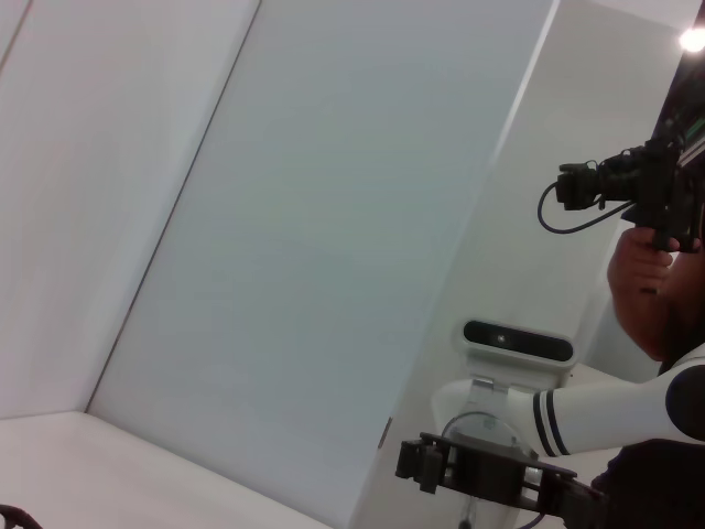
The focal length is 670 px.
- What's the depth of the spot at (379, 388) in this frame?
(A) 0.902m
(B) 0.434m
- (A) 0.902m
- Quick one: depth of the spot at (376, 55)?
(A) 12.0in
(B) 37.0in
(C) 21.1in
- (B) 37.0in
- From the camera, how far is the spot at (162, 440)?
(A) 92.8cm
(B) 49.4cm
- (A) 92.8cm
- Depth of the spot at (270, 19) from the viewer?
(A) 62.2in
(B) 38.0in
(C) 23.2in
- (B) 38.0in
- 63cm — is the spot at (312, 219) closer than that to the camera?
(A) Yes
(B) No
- (B) No
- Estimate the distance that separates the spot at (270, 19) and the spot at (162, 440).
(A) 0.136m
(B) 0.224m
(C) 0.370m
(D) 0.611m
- (D) 0.611m
